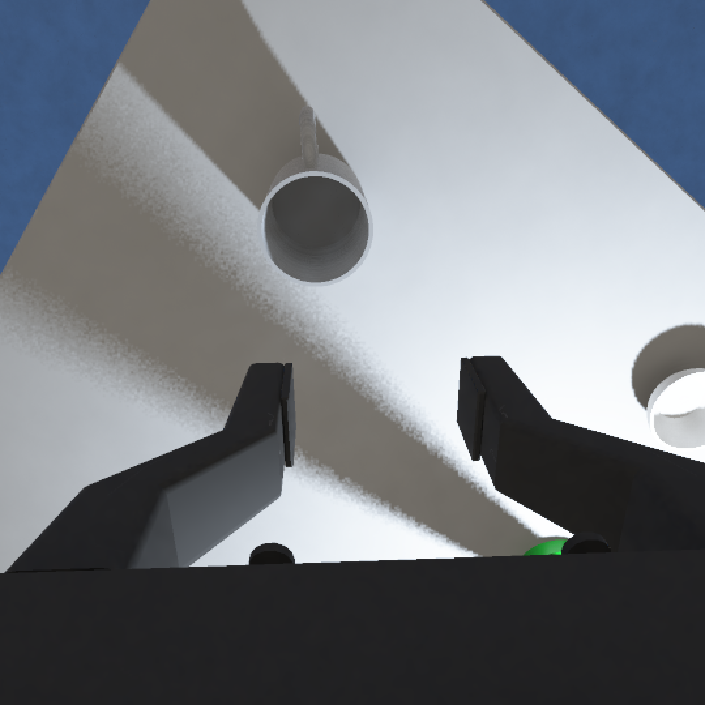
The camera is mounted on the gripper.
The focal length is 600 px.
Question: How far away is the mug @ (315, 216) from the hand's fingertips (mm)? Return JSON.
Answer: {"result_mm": 377}

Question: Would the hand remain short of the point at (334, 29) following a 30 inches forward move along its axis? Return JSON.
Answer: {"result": false}

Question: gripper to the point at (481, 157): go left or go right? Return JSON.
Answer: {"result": "right"}

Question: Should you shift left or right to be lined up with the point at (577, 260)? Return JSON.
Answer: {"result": "right"}

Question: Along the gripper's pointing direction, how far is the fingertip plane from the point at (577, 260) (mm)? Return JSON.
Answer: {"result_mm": 379}

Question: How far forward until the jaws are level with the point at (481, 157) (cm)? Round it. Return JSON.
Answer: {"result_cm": 38}

